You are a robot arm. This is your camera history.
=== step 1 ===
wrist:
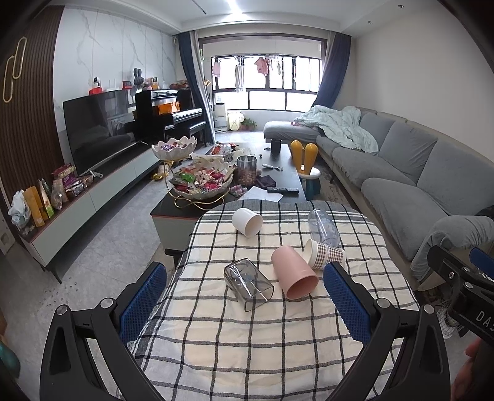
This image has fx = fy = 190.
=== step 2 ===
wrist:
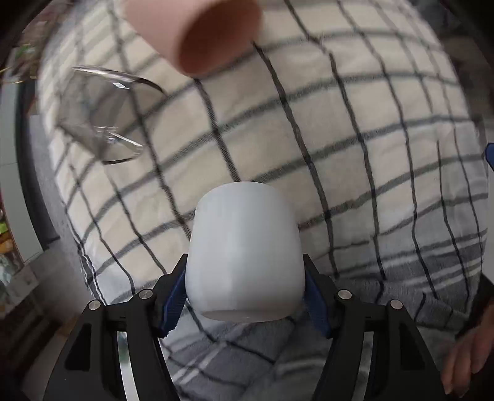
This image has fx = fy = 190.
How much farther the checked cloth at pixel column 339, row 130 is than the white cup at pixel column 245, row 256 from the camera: 5.9 centimeters.
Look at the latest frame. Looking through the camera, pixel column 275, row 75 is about 12.8 centimeters away.
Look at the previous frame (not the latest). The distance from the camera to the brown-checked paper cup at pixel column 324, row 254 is 38.1 centimeters.
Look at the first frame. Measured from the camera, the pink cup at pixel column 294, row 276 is 32.9 centimeters away.
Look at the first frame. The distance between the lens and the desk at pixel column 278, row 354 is 25.3 centimeters.
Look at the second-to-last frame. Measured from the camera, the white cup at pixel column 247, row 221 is 47.9 centimeters away.
